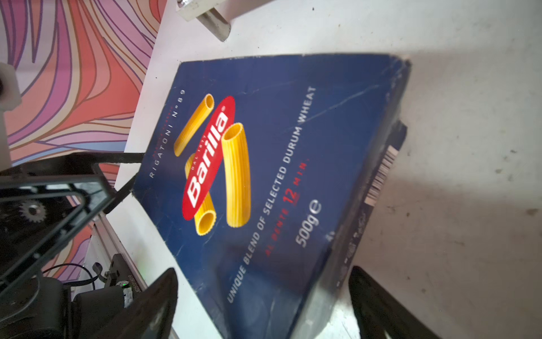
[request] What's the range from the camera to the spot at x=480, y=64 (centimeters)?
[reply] approximately 10.8 centimeters
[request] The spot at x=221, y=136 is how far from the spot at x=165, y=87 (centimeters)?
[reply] approximately 32.5 centimeters
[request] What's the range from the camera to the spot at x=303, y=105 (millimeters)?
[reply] approximately 94 millimeters
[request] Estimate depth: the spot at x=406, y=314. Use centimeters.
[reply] approximately 6.3 centimeters
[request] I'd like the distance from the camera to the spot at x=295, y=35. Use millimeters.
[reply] approximately 196 millimeters
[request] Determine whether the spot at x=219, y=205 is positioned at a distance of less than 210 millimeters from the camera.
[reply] yes
